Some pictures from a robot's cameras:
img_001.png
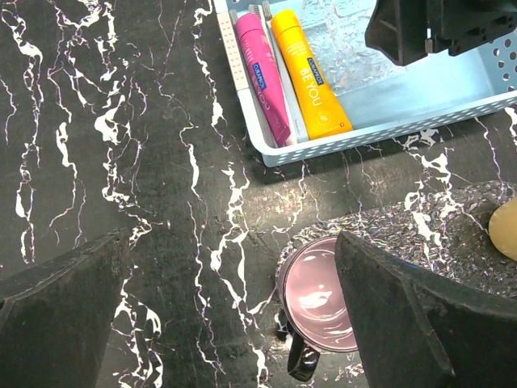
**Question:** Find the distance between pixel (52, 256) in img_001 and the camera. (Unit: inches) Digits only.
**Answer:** 14.2

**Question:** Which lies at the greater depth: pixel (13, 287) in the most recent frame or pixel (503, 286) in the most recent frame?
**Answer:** pixel (503, 286) in the most recent frame

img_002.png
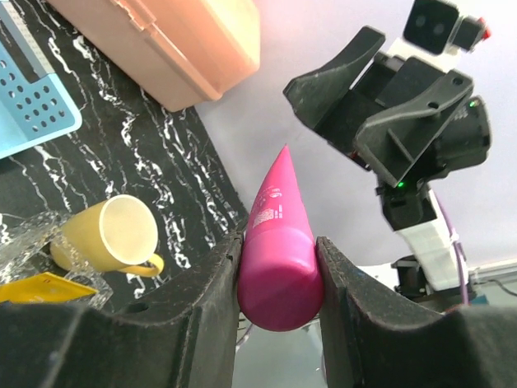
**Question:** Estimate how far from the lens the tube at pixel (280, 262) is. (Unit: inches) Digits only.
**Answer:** 4.3

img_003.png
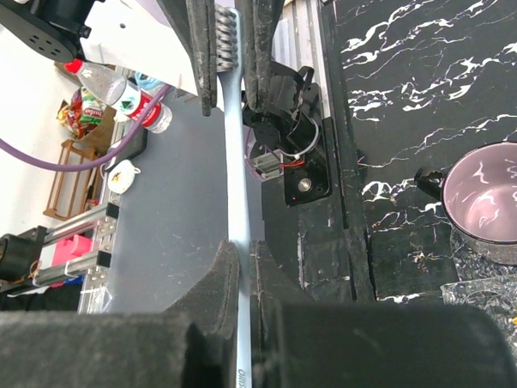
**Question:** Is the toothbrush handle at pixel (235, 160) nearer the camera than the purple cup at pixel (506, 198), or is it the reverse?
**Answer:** toothbrush handle

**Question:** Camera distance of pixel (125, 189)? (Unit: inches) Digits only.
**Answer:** 31.4

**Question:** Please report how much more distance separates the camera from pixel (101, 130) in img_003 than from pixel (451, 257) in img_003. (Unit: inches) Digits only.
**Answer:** 76.1

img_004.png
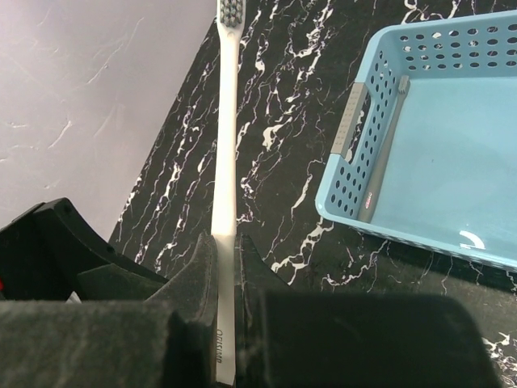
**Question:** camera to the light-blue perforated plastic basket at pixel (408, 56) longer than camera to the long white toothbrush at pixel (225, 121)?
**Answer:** Yes.

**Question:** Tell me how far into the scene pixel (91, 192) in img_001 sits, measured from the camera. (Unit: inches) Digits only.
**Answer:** 14.7

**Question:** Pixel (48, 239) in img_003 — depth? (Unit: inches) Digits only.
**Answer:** 36.0

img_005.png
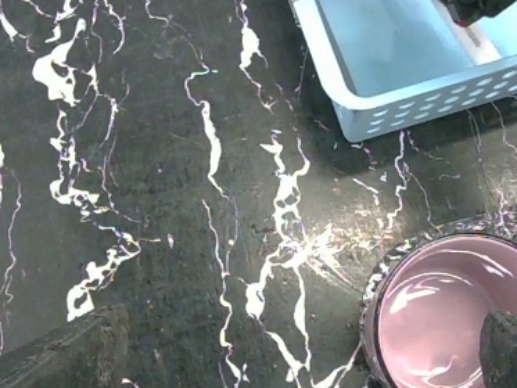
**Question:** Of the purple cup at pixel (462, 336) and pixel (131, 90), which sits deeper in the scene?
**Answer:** pixel (131, 90)

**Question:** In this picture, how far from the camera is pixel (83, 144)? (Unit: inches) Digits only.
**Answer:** 15.4

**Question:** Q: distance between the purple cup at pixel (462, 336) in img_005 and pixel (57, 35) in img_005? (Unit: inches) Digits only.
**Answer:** 12.5

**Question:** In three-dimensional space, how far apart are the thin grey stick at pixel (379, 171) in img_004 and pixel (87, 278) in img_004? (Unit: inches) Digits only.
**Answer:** 12.8

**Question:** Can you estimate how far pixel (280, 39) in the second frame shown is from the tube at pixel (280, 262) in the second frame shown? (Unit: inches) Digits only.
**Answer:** 28.7

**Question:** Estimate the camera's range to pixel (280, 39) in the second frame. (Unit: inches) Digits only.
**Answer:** 29.5

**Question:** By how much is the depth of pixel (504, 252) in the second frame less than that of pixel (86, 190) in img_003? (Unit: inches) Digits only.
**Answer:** 67.5

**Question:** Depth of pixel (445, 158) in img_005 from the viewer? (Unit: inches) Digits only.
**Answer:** 14.5

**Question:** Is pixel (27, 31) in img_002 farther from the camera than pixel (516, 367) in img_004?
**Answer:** Yes.

